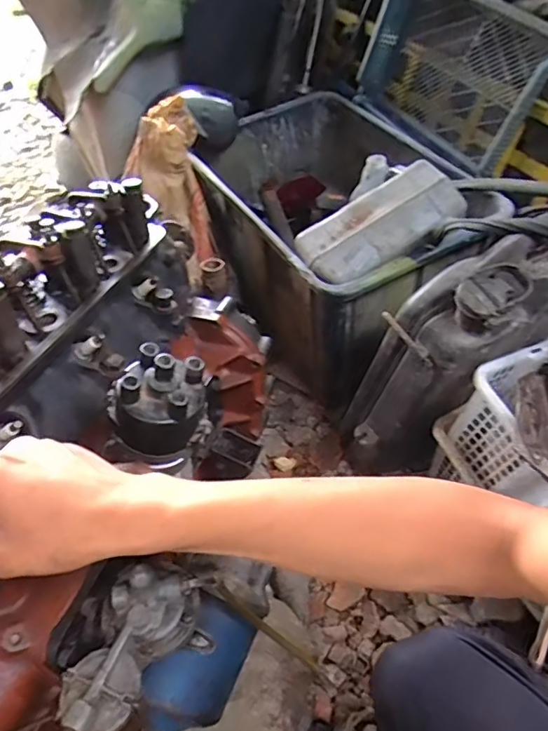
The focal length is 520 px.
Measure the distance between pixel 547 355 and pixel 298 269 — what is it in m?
0.389

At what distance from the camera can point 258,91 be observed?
4.347 feet

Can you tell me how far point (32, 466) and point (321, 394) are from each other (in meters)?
0.807

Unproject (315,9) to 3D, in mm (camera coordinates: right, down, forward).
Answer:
(98, -833, 1217)

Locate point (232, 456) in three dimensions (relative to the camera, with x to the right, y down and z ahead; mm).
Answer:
(-58, 127, 726)

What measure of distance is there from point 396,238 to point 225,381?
0.358 metres

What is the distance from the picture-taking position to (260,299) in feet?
3.794

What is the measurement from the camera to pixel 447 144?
1014 millimetres

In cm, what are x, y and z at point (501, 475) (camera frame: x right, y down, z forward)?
(30.5, 14.8, 69.6)

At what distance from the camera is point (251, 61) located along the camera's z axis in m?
1.264

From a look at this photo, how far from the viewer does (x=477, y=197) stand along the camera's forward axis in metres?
0.875

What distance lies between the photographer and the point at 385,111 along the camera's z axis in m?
1.074

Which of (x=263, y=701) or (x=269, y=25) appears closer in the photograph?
(x=263, y=701)

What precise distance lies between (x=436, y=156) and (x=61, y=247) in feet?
2.665

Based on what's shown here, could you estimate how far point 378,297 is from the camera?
2.836 ft

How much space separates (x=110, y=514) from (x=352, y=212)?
658 millimetres

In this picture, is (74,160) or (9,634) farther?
(74,160)

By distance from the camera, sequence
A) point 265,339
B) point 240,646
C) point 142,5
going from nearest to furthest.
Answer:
point 240,646 < point 265,339 < point 142,5

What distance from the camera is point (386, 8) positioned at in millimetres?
989

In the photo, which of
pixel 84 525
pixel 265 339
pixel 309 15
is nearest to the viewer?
pixel 84 525

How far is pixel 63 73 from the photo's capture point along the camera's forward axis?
3.925 ft

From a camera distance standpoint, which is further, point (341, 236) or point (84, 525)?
point (341, 236)

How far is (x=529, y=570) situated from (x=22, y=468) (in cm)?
30.0
